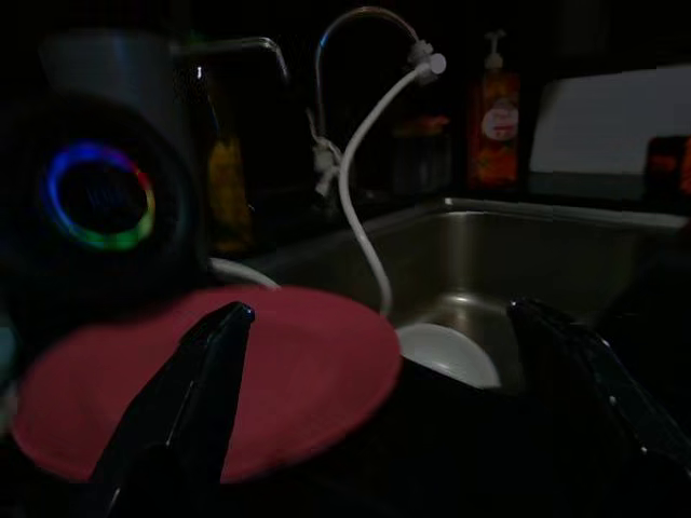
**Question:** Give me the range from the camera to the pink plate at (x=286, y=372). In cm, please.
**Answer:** 27.1 cm

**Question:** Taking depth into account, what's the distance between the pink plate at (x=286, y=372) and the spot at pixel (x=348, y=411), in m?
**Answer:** 0.069 m

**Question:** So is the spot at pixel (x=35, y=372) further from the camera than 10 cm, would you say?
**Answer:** yes

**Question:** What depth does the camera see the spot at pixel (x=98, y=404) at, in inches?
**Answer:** 9.0 in

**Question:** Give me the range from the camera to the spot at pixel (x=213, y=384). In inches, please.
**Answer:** 3.1 in

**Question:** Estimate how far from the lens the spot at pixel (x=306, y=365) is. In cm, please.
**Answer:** 27.6 cm

